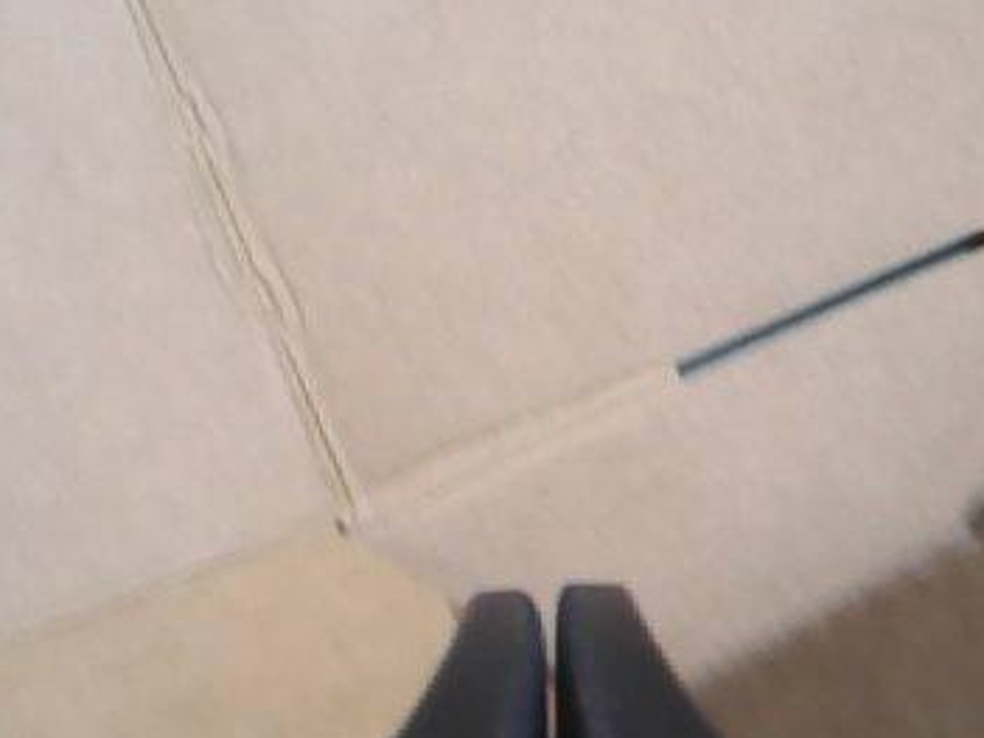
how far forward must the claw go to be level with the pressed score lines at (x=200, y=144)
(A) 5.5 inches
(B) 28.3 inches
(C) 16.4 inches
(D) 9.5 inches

A

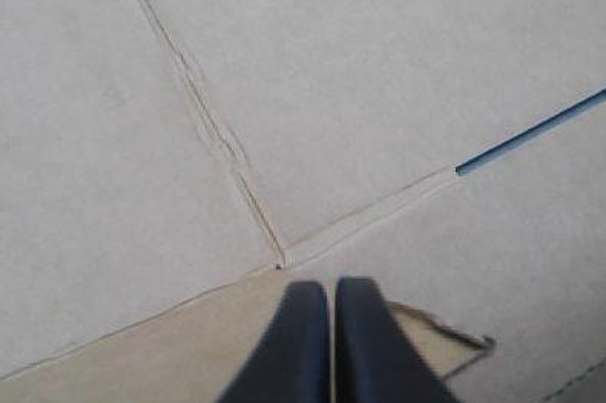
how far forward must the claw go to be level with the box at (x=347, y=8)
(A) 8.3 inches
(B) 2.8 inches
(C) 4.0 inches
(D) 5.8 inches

D

